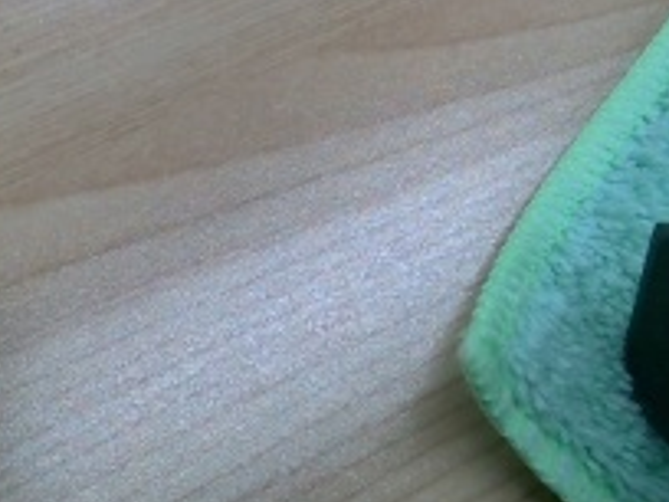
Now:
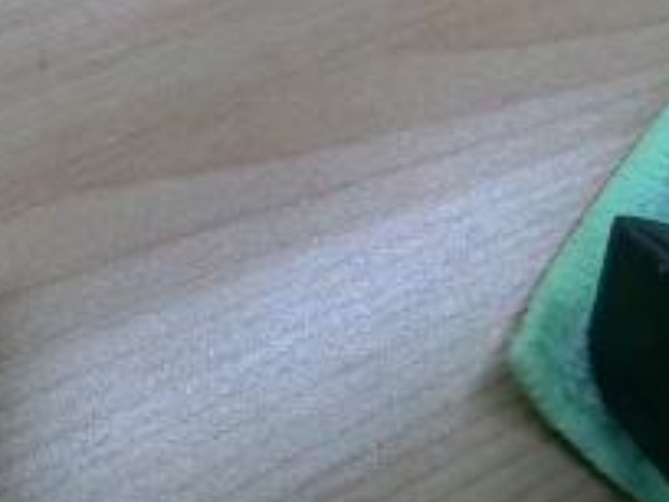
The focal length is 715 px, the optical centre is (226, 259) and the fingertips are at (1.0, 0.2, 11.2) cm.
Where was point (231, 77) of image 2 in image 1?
[148, 84]
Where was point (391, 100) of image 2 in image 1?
[315, 104]
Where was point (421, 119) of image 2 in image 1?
[345, 124]
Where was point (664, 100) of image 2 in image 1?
[601, 95]
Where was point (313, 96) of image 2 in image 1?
[233, 103]
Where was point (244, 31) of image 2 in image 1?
[163, 35]
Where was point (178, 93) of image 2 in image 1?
[92, 102]
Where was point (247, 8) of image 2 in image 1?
[167, 10]
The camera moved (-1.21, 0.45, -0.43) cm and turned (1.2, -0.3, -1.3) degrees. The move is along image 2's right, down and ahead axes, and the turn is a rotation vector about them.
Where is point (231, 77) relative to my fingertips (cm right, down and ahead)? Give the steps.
Match in image 1: (148, 84)
Lens distortion: small
Corrected for the turn = (148, 84) rotated by (-1.2, 0.3, 1.3) degrees = (156, 98)
Shift in x = 156 − 231 = -75 px
Pixels from centre = 156 − 226 = -70 px
Depth = (focal length × move right − pixels from centre × move ahead) / shift = (715 × (-1.21) − (-70) × (-0.43)) / (-75) = (-865.15 − 30.1) / (-75) = -895.25 / (-75) = 11.9 cm
Right of the camera = (x − centre x) × depth / focal length = (231 − 226) × 11.9 / 715 = 0.1 cm
Down from the camera = (y − centre y) × depth / focal length = (77 − 259) × 11.9 / 715 = -3.0 cm
Offset = (right, down, depth) − fingertips = (0.1, -3.0, 11.9) − (1.0, 0.2, 11.2) = (-0.9, -3.2, 0.7) cm
Between the fingers? no
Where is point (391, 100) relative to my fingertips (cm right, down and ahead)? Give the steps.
Match in image 1: (315, 104)
Lens distortion: small
Corrected for the turn = (315, 104) rotated by (-1.2, 0.3, 1.3) degrees = (322, 122)
Shift in x = 322 − 391 = -69 px
Pixels from centre = 322 − 226 = 96 px
Depth = (focal length × move right − pixels from centre × move ahead) / shift = (715 × (-1.21) − 96 × (-0.43)) / (-69) = (-865.15 − (-41.28)) / (-69) = -823.87 / (-69) = 11.9 cm
Right of the camera = (x − centre x) × depth / focal length = (391 − 226) × 11.9 / 715 = 2.7 cm
Down from the camera = (y − centre y) × depth / focal length = (100 − 259) × 11.9 / 715 = -2.6 cm
Offset = (right, down, depth) − fingertips = (2.7, -2.6, 11.9) − (1.0, 0.2, 11.2) = (1.7, -2.8, 0.7) cm
Between the fingers? no
